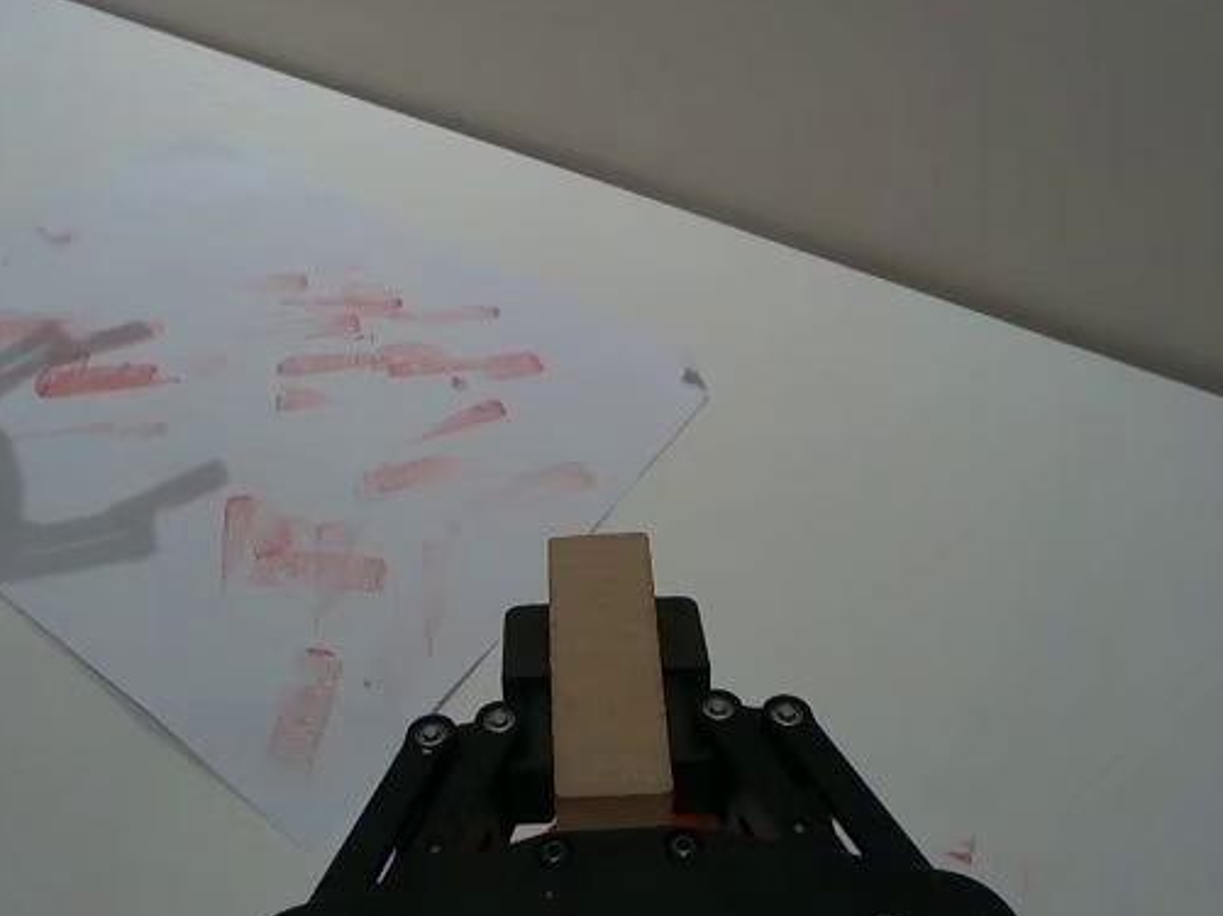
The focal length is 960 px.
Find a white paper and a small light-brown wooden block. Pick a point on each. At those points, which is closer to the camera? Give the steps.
White paper: pixel (316, 482), depth ≈ 31.6 cm
Small light-brown wooden block: pixel (609, 687), depth ≈ 14.5 cm
Depths: 14.5 < 31.6
Closer to the camera: small light-brown wooden block
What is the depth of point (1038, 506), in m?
0.319
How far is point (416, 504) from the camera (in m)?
0.311
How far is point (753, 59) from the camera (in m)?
0.397
